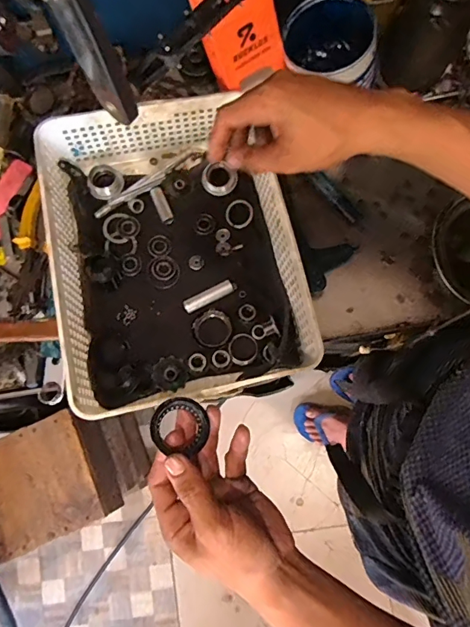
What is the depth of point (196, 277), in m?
0.447
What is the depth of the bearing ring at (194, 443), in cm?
37.3
